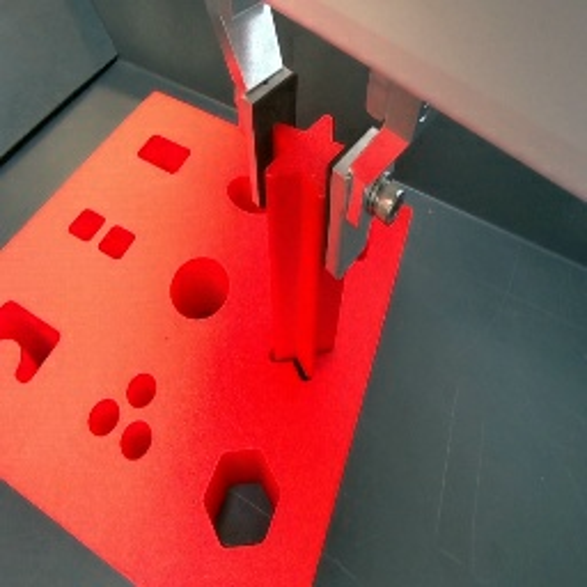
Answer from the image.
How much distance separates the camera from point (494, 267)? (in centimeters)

Its depth is about 30.8 cm.

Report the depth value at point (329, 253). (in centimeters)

Somewhere near 13.0 cm.

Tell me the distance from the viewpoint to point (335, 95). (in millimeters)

326 mm or so.

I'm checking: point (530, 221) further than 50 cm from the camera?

no

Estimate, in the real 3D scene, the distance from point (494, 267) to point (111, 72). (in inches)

Looks like 16.5 in.

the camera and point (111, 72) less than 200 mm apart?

no

